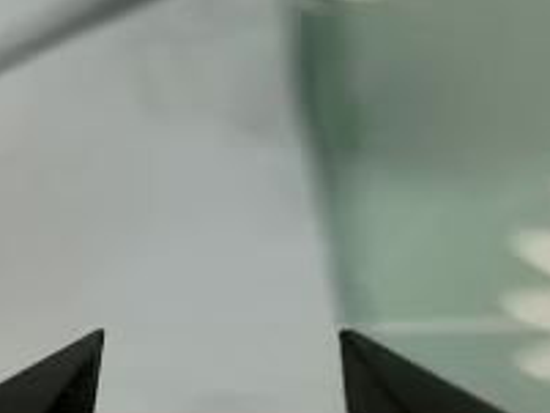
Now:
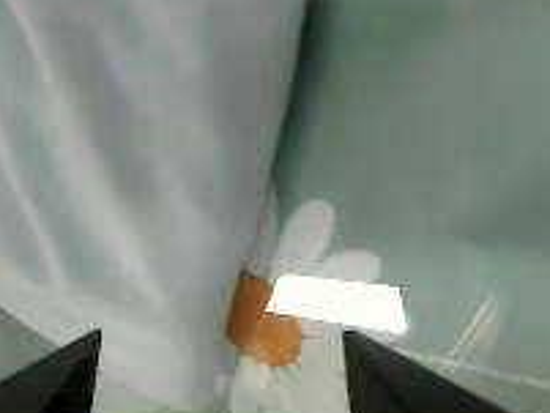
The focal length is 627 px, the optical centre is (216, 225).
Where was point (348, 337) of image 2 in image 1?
on the gripper
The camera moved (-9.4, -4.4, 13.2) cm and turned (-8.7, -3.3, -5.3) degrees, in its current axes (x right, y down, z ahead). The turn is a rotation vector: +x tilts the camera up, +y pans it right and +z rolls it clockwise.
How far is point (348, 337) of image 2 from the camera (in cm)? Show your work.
In image 1: it moves with the camera, so can't triangulate
Depth by eye ≈ 19.1 cm
